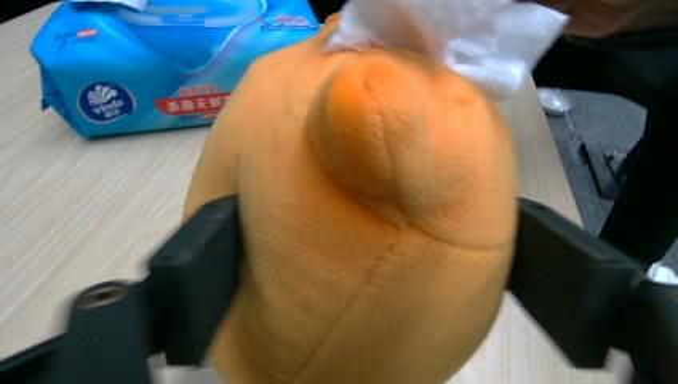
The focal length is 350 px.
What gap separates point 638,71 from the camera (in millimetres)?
277

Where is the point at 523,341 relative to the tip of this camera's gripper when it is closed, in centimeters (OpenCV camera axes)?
(7.7, 6.3, 4.9)

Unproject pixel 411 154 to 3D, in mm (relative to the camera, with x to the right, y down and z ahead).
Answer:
(13, -7, 65)

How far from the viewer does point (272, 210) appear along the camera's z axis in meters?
0.075

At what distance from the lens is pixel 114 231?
0.202 meters

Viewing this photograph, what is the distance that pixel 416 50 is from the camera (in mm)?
80

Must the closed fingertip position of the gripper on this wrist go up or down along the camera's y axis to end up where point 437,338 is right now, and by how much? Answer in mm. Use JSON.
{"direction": "down", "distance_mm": 23}

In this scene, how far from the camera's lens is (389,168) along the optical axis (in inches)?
2.55

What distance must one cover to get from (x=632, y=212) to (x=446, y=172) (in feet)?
1.378

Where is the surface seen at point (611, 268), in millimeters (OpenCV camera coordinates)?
(48, 13, 61)

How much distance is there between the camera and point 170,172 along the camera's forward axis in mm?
236

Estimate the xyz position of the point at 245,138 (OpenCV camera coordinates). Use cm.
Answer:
(-2.3, -1.3, 8.4)

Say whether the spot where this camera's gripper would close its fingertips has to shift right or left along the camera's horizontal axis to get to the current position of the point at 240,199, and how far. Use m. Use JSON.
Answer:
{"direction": "left", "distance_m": 0.033}

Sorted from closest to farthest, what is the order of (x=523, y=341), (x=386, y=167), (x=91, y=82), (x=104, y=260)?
1. (x=386, y=167)
2. (x=523, y=341)
3. (x=104, y=260)
4. (x=91, y=82)

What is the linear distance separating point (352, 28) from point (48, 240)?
0.215 metres

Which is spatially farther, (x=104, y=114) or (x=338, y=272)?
(x=104, y=114)

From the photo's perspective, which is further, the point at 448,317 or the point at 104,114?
the point at 104,114

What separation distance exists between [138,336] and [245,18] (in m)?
0.250

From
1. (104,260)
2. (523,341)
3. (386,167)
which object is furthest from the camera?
(104,260)

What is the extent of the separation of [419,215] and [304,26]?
0.735 ft

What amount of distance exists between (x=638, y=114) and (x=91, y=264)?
1.941 m

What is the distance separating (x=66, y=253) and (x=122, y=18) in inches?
6.20

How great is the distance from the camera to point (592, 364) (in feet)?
0.223

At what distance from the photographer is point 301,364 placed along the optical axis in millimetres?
74

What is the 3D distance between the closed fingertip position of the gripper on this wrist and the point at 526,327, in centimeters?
11.3

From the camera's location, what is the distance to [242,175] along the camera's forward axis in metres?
0.084

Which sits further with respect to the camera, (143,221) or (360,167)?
(143,221)
